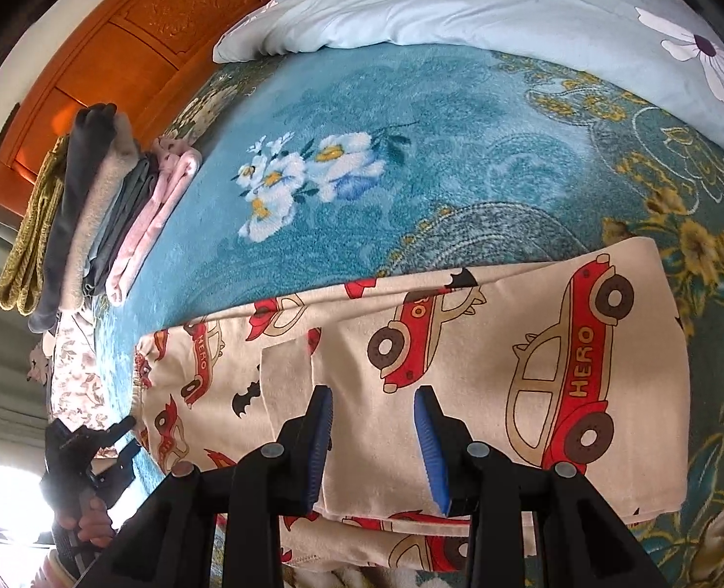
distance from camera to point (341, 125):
10.5 in
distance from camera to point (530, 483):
2.3 in
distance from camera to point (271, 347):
7.6 in
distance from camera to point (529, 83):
7.1 in
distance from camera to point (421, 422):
3.9 in
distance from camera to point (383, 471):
5.3 in
